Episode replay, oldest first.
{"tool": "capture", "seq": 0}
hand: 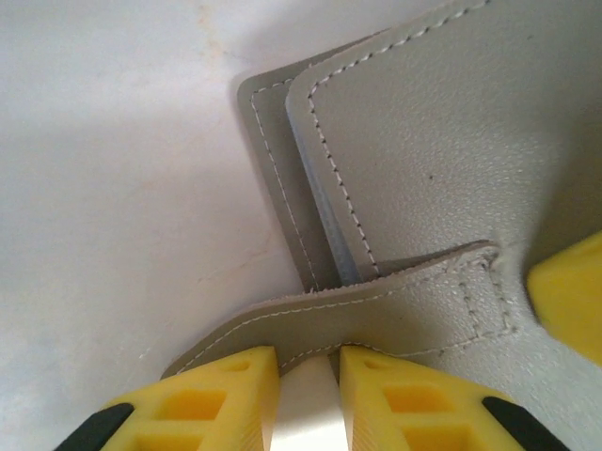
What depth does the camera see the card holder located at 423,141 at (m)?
0.076 m
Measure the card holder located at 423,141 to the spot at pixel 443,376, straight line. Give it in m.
0.047 m
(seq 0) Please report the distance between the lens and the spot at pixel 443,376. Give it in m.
0.071 m
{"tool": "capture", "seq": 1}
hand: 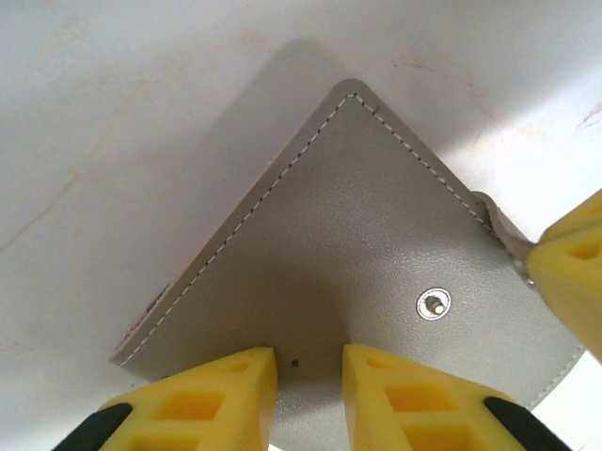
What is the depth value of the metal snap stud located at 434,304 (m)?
0.092 m
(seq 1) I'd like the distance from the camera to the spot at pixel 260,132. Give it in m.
0.092 m
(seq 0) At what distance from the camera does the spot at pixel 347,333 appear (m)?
0.080 m
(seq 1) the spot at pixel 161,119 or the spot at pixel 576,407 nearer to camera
the spot at pixel 161,119
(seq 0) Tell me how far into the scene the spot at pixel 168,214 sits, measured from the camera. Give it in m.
0.082 m
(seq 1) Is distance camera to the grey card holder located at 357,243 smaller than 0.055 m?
nope
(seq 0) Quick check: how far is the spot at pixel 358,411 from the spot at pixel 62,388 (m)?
0.070 m
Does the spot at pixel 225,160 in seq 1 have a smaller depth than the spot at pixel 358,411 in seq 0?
nope
